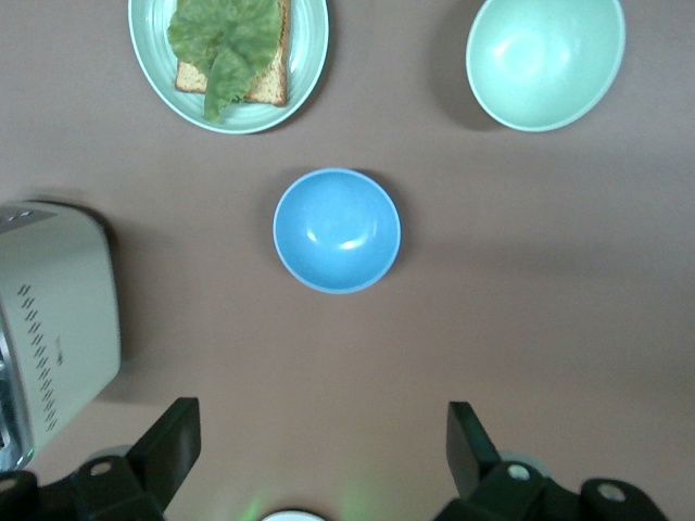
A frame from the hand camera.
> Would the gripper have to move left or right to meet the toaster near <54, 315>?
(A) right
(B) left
B
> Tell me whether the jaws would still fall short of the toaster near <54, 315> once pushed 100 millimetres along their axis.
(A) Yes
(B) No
A
